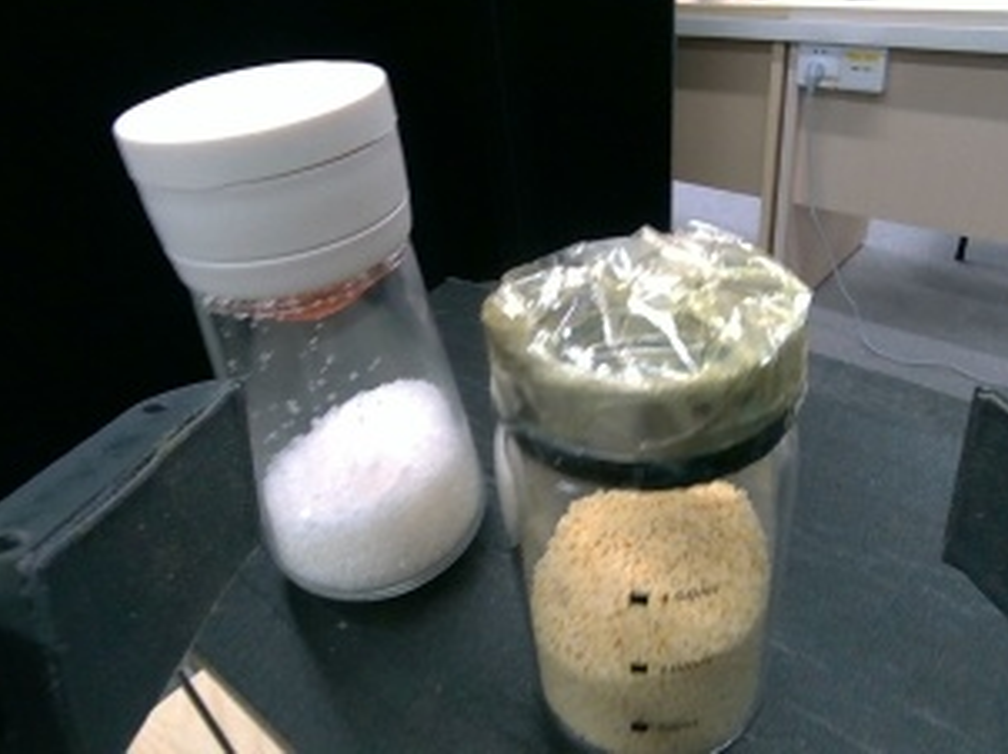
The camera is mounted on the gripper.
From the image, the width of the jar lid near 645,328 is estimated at 5.1 centimetres.
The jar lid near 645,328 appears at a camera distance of 11.3 centimetres.
